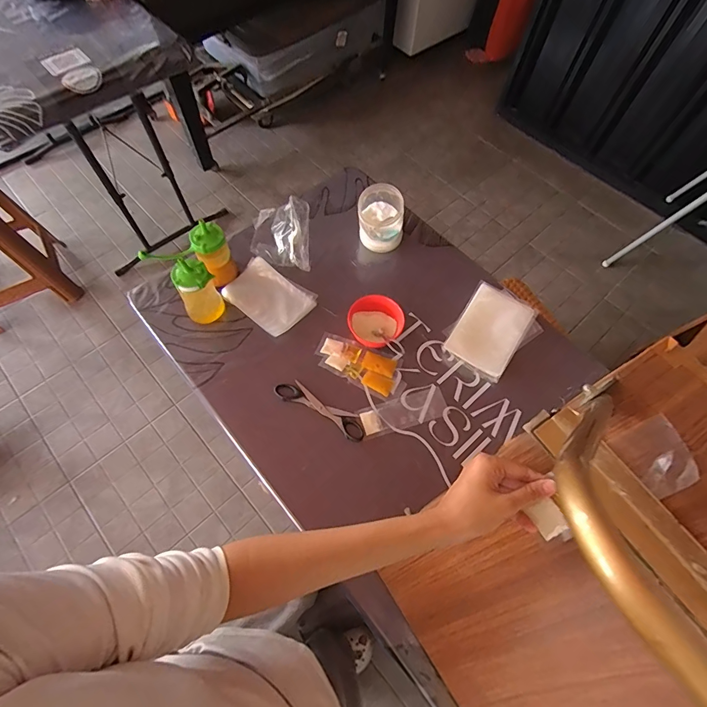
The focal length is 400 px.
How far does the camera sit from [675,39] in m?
1.53

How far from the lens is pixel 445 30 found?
225.2 centimetres

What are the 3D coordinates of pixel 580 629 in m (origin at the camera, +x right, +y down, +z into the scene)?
(0.228, 0.278, 0.404)

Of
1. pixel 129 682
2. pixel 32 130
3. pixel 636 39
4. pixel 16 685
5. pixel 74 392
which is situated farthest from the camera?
pixel 636 39

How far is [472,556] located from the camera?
47.6 cm

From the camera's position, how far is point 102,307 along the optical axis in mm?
1590

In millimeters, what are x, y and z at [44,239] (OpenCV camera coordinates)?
(-1284, -471, 1670)

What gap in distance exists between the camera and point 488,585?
1.532ft

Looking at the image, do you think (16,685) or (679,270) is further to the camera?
(679,270)

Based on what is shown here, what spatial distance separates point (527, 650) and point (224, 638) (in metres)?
0.33

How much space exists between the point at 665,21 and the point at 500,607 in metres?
2.12

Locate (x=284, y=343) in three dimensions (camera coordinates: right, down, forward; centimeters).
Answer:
(-12.8, -1.8, 74.9)

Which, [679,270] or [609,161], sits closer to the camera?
[679,270]

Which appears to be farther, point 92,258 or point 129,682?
point 92,258

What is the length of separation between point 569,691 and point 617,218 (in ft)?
6.69

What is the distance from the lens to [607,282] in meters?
1.73

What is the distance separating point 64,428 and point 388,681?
129.2 centimetres

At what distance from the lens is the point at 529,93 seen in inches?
79.49

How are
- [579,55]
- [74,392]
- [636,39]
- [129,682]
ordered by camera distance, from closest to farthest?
[129,682] < [74,392] < [636,39] < [579,55]

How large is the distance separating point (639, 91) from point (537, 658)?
7.110ft

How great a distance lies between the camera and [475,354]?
0.75 m

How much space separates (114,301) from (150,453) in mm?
660

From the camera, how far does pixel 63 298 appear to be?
158.3 cm
